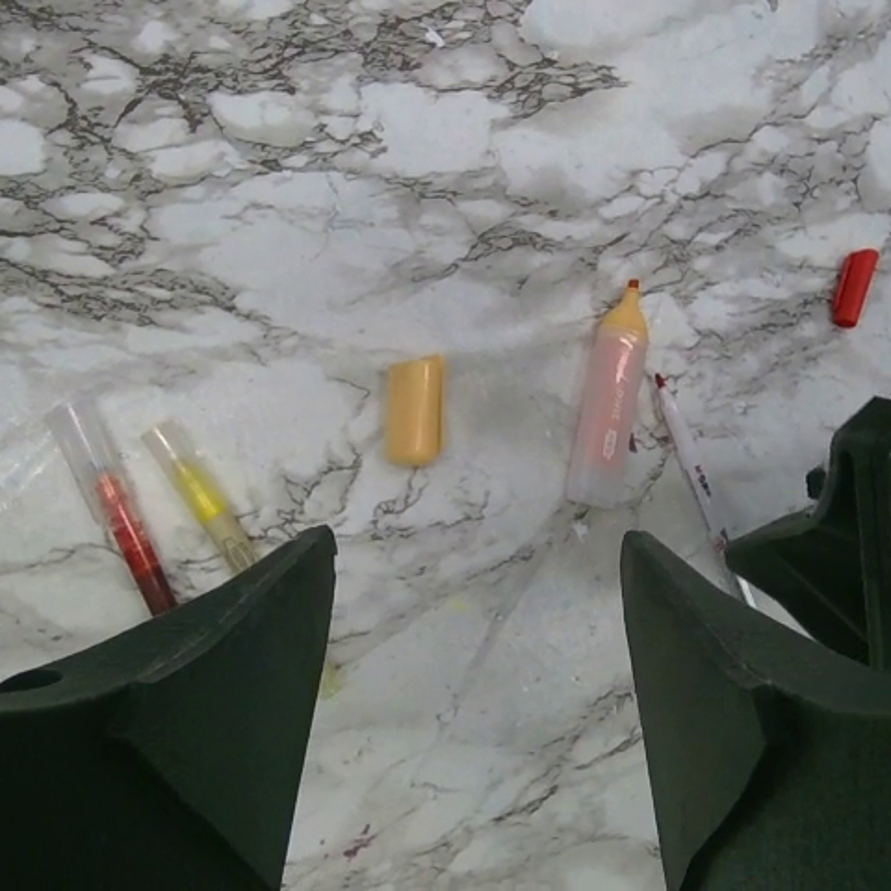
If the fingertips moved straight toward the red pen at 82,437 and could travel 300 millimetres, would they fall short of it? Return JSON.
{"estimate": false}

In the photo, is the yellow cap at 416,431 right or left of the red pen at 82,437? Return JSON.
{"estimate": "right"}

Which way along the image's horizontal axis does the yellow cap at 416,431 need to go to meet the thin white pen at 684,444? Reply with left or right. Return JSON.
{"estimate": "right"}

